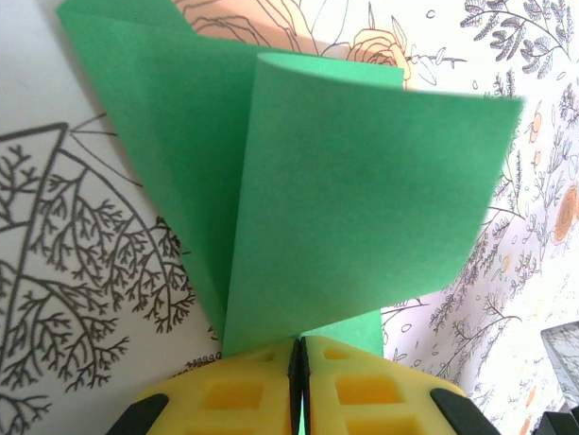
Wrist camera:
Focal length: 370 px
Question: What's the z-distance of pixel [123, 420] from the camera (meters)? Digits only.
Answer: 0.057

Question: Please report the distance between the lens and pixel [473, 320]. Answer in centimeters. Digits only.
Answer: 17.3

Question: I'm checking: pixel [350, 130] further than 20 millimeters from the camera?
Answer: yes

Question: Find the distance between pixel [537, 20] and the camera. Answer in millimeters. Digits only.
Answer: 144

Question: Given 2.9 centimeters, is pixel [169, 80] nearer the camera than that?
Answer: no

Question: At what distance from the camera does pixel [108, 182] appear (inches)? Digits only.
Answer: 2.2

